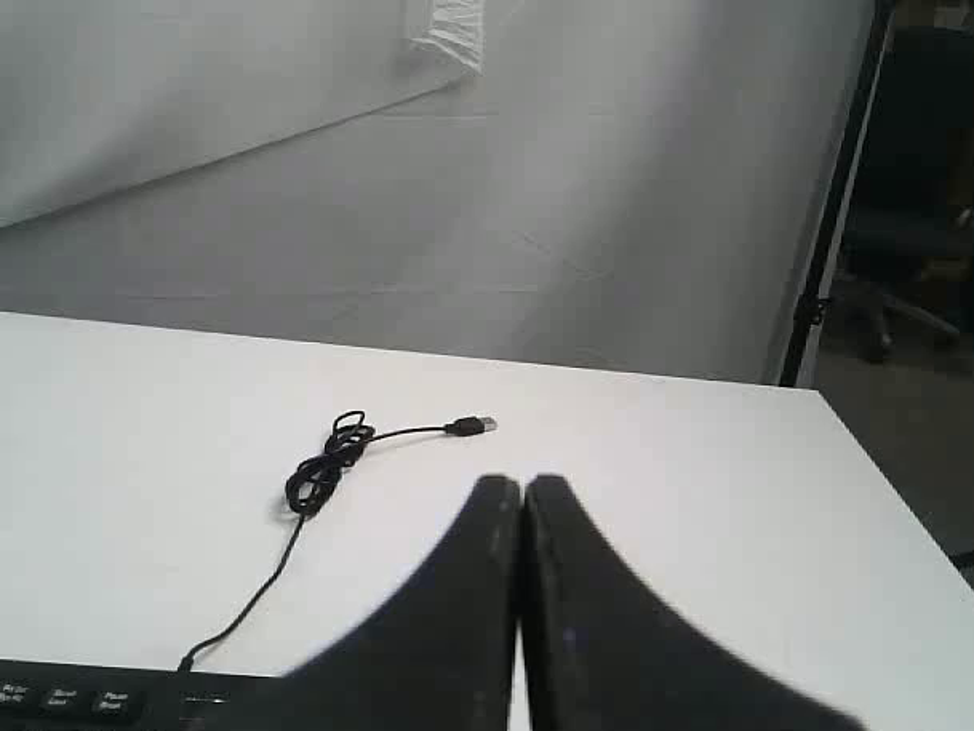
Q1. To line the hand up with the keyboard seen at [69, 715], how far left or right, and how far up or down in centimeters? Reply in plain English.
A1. 16.8 cm left and 16.1 cm down, roughly.

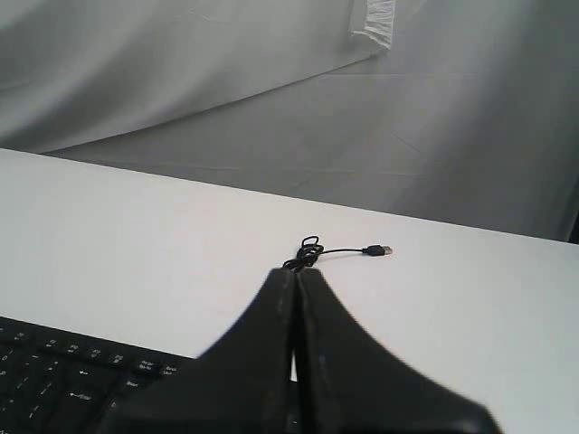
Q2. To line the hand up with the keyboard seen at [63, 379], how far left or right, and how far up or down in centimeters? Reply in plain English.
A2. 16.3 cm left and 16.2 cm down, roughly.

